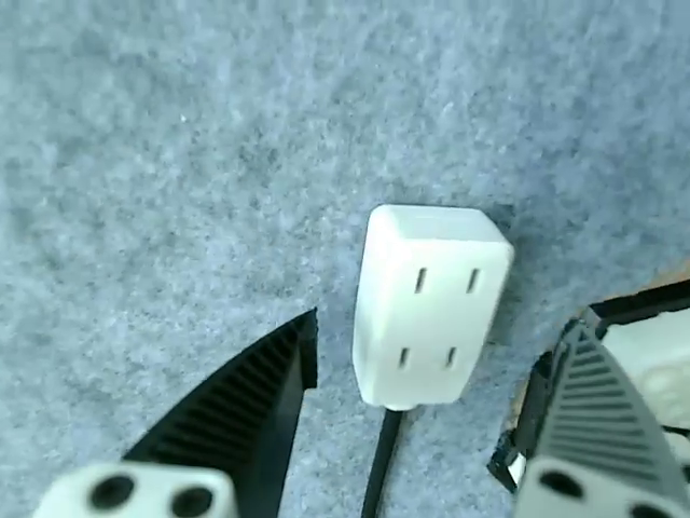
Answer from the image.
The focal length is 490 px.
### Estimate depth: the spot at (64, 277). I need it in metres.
0.117 metres

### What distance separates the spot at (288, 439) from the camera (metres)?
0.107 metres

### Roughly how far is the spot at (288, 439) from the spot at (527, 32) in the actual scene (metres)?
0.100 metres

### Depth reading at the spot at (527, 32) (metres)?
0.102 metres

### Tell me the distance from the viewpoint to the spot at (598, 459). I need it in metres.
0.080 metres

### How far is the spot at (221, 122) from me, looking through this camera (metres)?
0.104 metres

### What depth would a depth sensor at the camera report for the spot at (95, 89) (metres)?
0.099 metres

